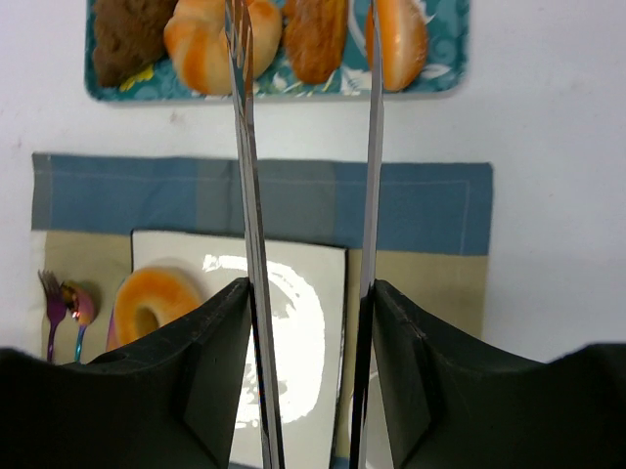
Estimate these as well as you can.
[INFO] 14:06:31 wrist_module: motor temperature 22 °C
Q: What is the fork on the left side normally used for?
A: Eating food
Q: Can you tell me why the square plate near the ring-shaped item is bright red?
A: The square plate is white, not bright red.
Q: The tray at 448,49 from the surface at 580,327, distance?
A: Around 26.6 cm.
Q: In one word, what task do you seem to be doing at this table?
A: Serving
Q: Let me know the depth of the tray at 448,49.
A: Around 34.0 cm.
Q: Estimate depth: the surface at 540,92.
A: Around 32.9 cm.
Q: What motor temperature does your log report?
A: 22 °C
